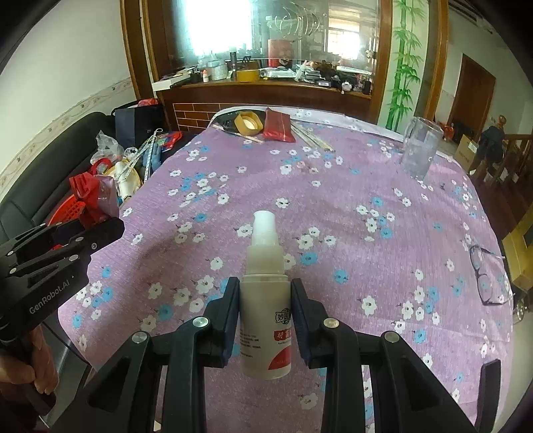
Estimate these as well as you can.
- Work out whether the purple cloth near column 366, row 233 or the white spray bottle near column 266, row 300 is the more distant one.
- the purple cloth
- Quick check: width of the white spray bottle near column 266, row 300?
- 27 millimeters
- distance from the purple cloth near column 366, row 233 to the white spray bottle near column 266, row 300?
- 263 millimeters
